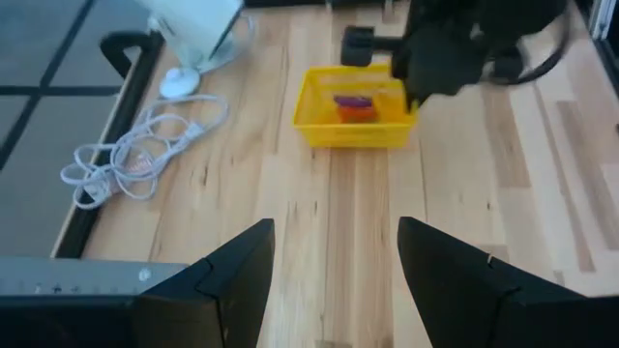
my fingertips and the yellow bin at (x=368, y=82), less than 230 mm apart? no
